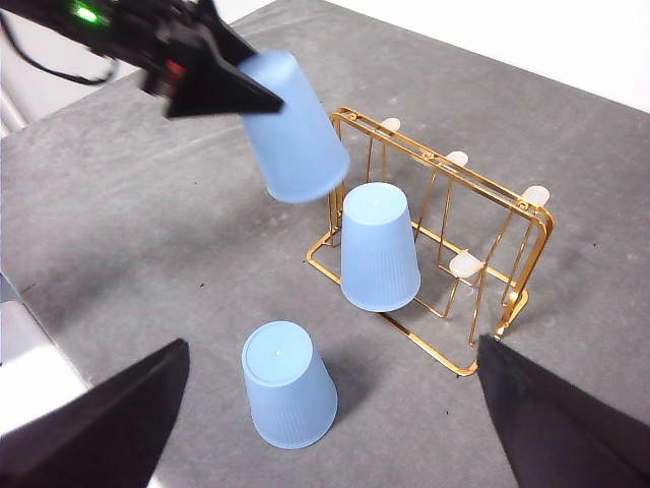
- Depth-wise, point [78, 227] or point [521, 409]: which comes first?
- point [521, 409]
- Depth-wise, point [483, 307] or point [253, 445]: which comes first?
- point [253, 445]
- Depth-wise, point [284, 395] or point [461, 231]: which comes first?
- point [284, 395]
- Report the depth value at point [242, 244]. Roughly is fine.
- around 57 cm
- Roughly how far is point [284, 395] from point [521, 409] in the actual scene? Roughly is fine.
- around 24 cm
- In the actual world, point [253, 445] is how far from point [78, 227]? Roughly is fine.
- around 39 cm
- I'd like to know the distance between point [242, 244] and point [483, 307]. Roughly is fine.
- around 30 cm
